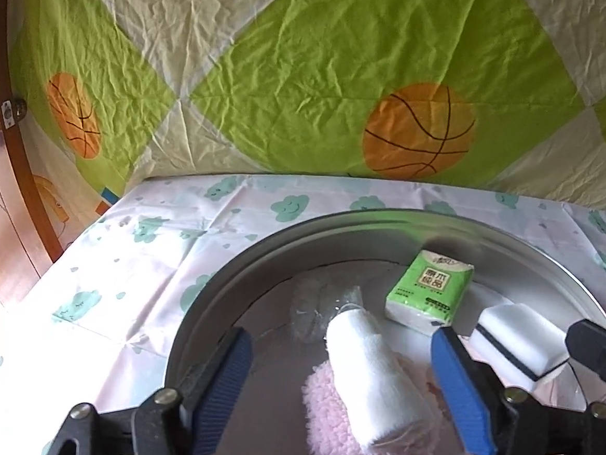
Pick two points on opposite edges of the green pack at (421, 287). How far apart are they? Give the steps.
Real size ≈ 4.8 cm
Endpoints: (400, 279), (459, 304)
Apparent size = √((459 − 400)² + (304 − 279)²) = 64 px
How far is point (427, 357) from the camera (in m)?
0.209
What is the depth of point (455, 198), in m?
0.407
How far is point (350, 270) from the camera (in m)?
0.262
